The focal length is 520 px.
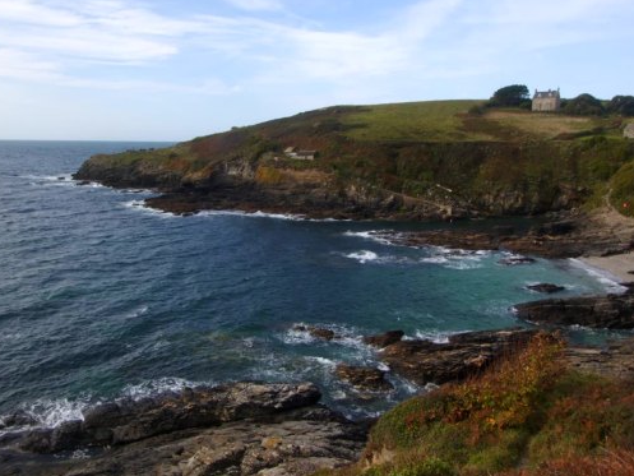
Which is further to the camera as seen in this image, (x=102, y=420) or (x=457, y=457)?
(x=102, y=420)

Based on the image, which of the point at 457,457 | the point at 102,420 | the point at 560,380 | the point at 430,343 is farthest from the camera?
the point at 430,343

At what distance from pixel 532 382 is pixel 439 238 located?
2064 inches

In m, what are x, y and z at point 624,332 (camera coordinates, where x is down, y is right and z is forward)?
(7.20, 23.31, 41.32)

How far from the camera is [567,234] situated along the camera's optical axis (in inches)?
2771

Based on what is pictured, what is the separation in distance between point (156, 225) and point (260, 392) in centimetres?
5289

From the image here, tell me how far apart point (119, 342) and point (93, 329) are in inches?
137

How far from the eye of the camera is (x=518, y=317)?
44.3m

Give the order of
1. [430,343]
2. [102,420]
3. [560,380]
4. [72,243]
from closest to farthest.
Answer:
[560,380] < [102,420] < [430,343] < [72,243]

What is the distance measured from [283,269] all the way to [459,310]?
66.0ft

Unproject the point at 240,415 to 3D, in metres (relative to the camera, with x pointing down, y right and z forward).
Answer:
(9.87, -4.28, 28.73)

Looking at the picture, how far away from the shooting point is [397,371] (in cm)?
3470

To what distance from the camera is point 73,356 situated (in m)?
35.7

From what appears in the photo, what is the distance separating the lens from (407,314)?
4457 cm

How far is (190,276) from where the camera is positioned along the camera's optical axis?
5445 cm

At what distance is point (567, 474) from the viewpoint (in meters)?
12.0

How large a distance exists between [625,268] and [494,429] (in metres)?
47.2

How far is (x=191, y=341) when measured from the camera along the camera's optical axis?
3858 centimetres

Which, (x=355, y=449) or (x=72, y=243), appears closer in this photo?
(x=355, y=449)

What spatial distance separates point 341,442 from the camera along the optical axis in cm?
2476

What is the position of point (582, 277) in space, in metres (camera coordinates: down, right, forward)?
(4.03, 26.85, 54.89)

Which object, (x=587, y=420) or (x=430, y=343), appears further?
(x=430, y=343)

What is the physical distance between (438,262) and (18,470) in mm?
46437
